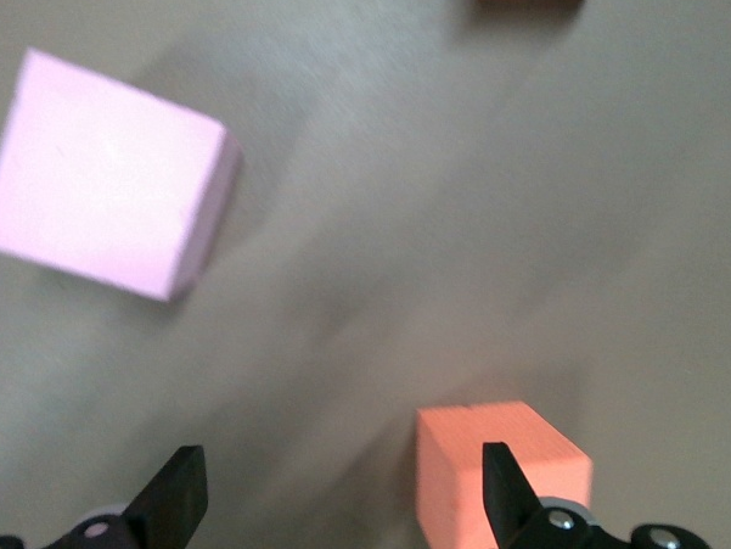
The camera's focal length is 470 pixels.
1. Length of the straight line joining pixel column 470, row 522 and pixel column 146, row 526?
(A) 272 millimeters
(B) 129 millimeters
B
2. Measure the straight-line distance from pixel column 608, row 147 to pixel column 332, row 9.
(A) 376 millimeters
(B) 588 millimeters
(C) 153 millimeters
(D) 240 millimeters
C
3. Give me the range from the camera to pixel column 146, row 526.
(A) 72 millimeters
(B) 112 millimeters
B
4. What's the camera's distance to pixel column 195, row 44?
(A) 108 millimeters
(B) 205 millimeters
B
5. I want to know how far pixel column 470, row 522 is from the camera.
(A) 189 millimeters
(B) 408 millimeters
A
